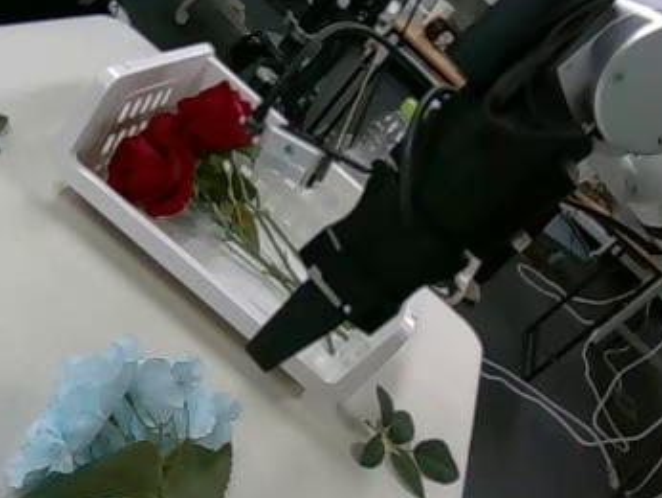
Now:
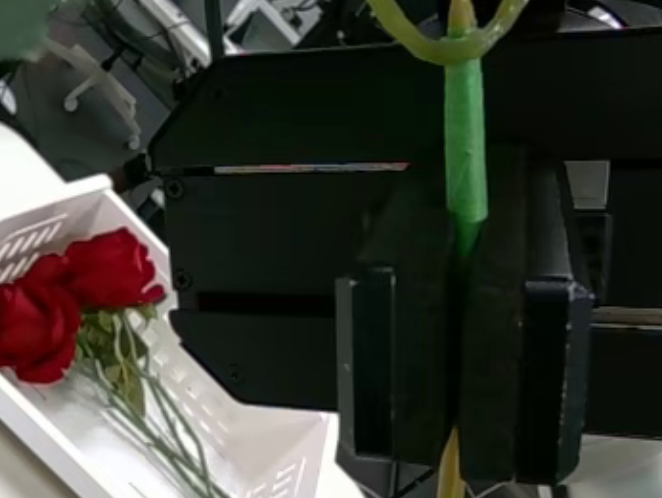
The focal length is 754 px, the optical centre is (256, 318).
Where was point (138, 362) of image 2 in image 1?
[250, 203]
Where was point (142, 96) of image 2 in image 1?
[250, 1]
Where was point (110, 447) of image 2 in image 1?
[229, 271]
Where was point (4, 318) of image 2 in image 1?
[132, 163]
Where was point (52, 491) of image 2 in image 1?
[184, 302]
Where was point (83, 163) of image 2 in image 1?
hidden
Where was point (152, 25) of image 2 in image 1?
out of view
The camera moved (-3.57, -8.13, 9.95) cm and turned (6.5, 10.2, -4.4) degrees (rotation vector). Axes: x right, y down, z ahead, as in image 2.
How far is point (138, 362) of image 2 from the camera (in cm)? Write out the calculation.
In image 1: (250, 203)
Lens distortion: small
With the camera's turn undone = (250, 203) rotated by (-6.5, -10.2, 4.4) degrees = (121, 283)
Disparity in y = 283 − 362 = -79 px
Pixels from centre = 283 − 318 = -35 px
Depth = (focal length × move down − pixels from centre × move ahead) / disparity = (754 × (-8.13) − (-35) × 9.95) / (-79) = (-6130.02 − (-348.25)) / (-79) = -5781.77 / (-79) = 73.2 cm
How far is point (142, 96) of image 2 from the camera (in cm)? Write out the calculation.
In image 1: (250, 1)
Lens distortion: small
With the camera's turn undone = (250, 1) rotated by (-6.5, -10.2, 4.4) degrees = (138, 89)
Disparity in y = 89 − 96 = -7 px, too small to triangulate
Depth by eye ≈ 426.4 cm
